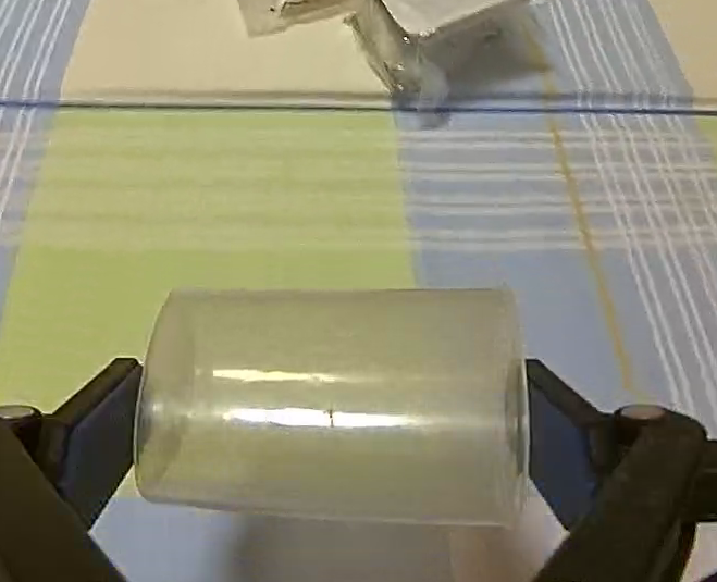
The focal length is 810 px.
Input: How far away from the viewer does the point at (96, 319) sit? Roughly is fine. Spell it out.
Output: Twenty-seven centimetres
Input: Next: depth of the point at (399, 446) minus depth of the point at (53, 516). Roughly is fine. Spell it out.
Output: Six centimetres
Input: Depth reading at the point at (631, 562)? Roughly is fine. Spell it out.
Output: Seven centimetres
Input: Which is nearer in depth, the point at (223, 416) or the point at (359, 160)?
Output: The point at (223, 416)
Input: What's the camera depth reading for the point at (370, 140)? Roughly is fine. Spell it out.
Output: Thirty-three centimetres
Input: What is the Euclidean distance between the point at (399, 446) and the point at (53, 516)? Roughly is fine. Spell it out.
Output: Seven centimetres
